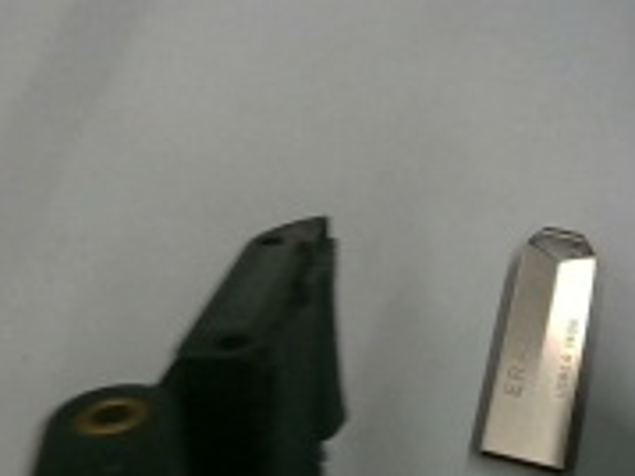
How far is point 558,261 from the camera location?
0.401 ft

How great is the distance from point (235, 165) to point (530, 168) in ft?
0.170

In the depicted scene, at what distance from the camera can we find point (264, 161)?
0.458 feet

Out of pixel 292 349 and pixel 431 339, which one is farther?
pixel 431 339

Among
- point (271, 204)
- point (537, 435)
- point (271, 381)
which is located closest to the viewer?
point (271, 381)

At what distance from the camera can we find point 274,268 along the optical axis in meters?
0.085

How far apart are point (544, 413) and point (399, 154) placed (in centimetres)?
5.2

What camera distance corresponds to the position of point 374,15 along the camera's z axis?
6.07 inches

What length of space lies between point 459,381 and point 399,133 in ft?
0.157

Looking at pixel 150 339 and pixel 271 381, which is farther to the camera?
pixel 150 339

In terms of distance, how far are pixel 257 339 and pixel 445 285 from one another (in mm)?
58

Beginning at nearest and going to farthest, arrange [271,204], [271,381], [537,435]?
[271,381], [537,435], [271,204]

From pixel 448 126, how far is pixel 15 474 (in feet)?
0.291

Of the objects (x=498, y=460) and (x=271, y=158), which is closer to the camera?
(x=498, y=460)

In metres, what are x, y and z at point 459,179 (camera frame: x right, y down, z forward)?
(0.025, -0.010, 0.133)

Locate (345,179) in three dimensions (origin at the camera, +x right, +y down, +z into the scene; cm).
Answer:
(0.5, -1.0, 13.6)

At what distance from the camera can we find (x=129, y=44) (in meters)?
0.157

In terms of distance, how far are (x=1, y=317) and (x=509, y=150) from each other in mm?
88

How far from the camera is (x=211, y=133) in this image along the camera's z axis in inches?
5.66

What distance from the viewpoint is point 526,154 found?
5.27 inches

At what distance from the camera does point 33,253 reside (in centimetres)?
13.5

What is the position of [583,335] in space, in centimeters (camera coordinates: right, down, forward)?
(4.1, 1.5, 11.5)

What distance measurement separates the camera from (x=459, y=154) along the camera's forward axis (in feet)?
0.445
